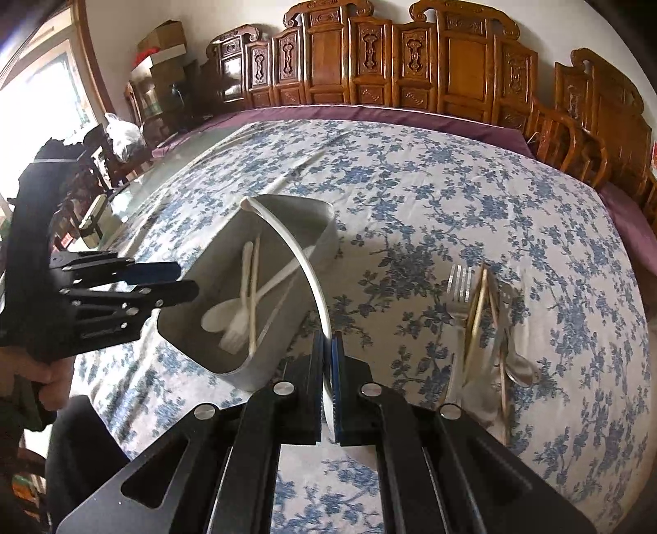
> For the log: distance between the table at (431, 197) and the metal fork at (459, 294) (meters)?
0.170 meters or so.
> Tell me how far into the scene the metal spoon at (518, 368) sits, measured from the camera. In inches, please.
I'd say 7.1 inches.
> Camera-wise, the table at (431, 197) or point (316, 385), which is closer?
Point (316, 385) is closer.
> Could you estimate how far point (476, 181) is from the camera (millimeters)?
Its depth is about 360 millimeters.
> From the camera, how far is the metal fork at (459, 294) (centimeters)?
It's 24.0 centimeters away.
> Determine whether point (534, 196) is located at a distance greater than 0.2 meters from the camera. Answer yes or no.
Yes.
